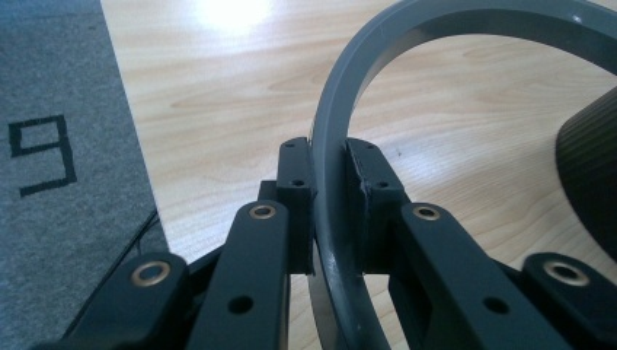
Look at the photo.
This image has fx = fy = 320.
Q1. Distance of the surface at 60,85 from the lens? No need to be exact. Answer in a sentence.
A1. The surface at 60,85 has a depth from the camera of 88 centimetres.

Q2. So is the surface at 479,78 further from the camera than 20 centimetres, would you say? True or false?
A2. true

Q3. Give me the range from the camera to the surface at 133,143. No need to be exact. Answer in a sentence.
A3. Measured from the camera, the surface at 133,143 is 86 centimetres away.

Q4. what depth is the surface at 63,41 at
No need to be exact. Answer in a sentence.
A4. The depth of the surface at 63,41 is 95 centimetres.

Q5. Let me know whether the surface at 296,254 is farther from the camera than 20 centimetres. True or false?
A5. false

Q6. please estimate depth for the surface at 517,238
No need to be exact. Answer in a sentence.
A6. The surface at 517,238 is at a depth of 24 centimetres.

